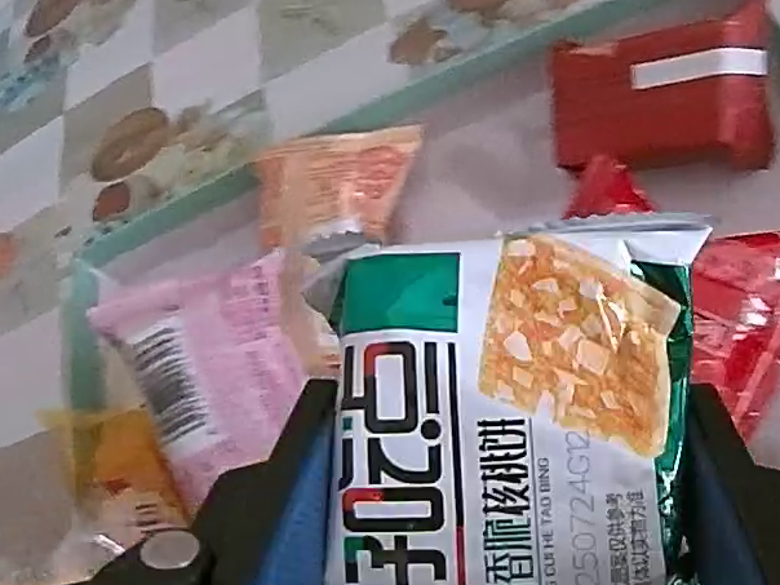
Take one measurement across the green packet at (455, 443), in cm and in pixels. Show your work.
Actual span ≈ 4.5 cm
Edge pixels: (334, 443), (680, 444)
Span in pixels = sqrt((680 - 334)^2 + (444 - 443)^2) = 346 px
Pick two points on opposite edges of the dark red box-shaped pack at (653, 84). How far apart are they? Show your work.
Actual span ≈ 6.9 cm
Edge pixels: (551, 90), (765, 79)
Span in pixels = sqrt((765 - 551)^2 + (90 - 79)^2) = 214 px
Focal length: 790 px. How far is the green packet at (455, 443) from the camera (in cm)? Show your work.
Depth = focal length * actual span / span in pixels = 790 * 4.5 / 346 = 10.3 cm
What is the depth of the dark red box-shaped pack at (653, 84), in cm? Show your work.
Depth = focal length * actual span / span in pixels = 790 * 6.9 / 214 = 25.5 cm
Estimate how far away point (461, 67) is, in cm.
27.9
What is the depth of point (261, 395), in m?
0.207
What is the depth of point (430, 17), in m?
0.331
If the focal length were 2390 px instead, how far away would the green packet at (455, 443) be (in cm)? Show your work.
Depth = focal length * actual span / span in pixels = 2390 * 4.5 / 346 = 31.1 cm
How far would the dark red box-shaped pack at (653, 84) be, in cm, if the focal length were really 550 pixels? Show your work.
Depth = focal length * actual span / span in pixels = 550 * 6.9 / 214 = 17.7 cm
